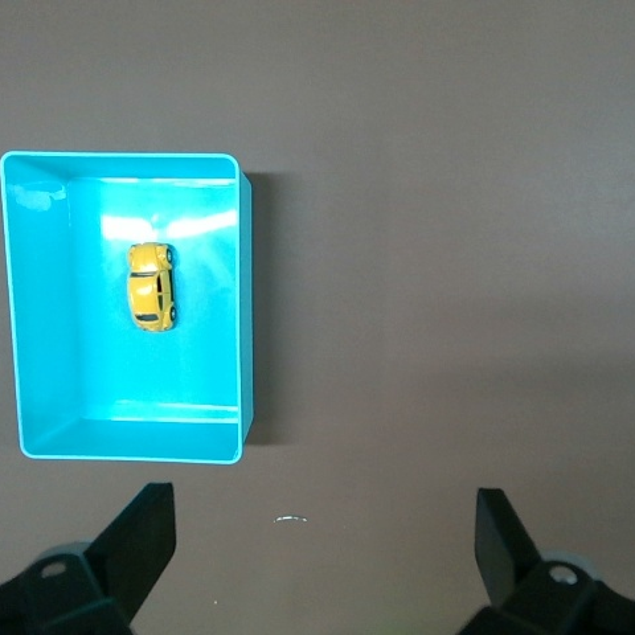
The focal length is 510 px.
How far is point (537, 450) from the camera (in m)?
0.645
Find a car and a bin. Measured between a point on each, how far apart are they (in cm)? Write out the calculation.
Car: pixel (152, 286), depth ≈ 58.6 cm
Bin: pixel (245, 304), depth ≈ 57.0 cm
Offset across the image ≈ 11.2 cm
Depth offset = 58.6 − 57.0 = 1.6 cm
Distance = √(offset across the image² + depth offset²) = √(11.2² + 1.6²) = 11.3 cm
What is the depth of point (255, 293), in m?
0.622
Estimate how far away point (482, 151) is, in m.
0.597
